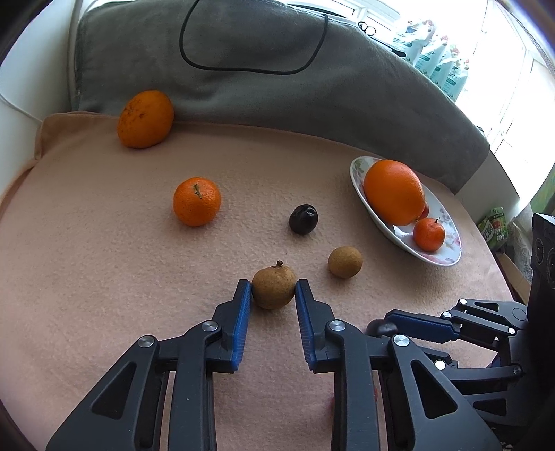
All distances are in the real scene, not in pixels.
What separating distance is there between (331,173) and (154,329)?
241 millimetres

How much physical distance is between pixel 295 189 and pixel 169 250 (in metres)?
0.13

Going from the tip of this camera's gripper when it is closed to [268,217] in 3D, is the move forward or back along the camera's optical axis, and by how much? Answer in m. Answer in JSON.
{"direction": "forward", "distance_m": 0.048}

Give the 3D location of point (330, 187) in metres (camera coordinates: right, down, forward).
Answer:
(0.063, -0.049, 0.231)

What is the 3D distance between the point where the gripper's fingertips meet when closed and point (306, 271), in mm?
34

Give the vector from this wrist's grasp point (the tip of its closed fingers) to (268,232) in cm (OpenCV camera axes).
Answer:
(-0.4, -3.3, 3.8)

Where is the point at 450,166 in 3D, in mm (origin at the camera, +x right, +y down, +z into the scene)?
(395, -145, 339)

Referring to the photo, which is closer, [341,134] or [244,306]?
[244,306]

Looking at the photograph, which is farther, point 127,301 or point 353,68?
point 353,68

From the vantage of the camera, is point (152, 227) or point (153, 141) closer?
point (152, 227)

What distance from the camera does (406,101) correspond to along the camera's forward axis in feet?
0.76

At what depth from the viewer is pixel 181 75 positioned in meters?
0.19

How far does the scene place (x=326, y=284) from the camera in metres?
0.15

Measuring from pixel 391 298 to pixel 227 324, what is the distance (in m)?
0.14

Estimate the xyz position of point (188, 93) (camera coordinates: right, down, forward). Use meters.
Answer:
(-0.105, -0.169, 0.209)

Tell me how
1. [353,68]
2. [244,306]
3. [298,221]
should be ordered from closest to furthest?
1. [244,306]
2. [298,221]
3. [353,68]

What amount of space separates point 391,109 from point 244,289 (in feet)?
1.02

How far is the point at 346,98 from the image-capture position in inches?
8.85

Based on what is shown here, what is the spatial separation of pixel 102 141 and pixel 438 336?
39.1cm

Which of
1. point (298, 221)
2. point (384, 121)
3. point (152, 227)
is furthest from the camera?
point (384, 121)

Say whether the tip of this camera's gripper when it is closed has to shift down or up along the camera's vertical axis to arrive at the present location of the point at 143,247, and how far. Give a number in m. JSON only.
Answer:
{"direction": "up", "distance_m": 0.023}

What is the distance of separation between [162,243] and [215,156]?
0.389 feet

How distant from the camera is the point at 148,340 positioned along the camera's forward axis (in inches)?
2.58

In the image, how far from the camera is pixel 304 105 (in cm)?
23.1

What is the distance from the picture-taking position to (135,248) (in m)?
0.13

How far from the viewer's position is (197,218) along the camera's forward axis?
0.472 ft

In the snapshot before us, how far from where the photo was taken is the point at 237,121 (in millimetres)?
243
